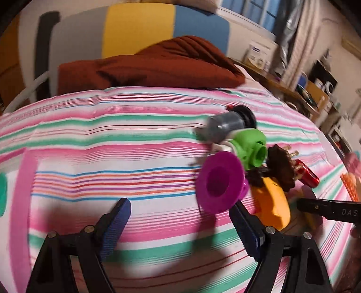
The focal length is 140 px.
**I need to know: is point (256, 118) over 14 cm from the camera? Answer yes or no.**
Yes

**Hey, which is nearer the camera, the purple funnel at pixel (219, 182) or point (269, 134)? Tell me briefly.**
Pretty sure it's the purple funnel at pixel (219, 182).

**Depth reading at point (240, 191) (centimetres)? No need to be exact. Tell me briefly.**
Approximately 10 cm.

**What distance is point (142, 270) from the camera at (centimetres)? No need to be exact. Tell me briefly.**
Somewhere near 8 cm.

**Measure point (269, 134) to the purple funnel at pixel (219, 182), straight line. Use centimetres. No need to be exact. Tell me briefly.**
Around 22 cm, point to point.

**Is point (83, 194) nearer than 20 cm to the camera or not? Answer yes or no.**
Yes

**For this image, is the camera closer to point (178, 132) or not, when compared with point (281, 88)? Answer yes or no.**
Yes

**From point (142, 270), how far is point (178, 132) (centimetres)? No need to be exact. Tell me briefly.**
Looks like 17 cm.

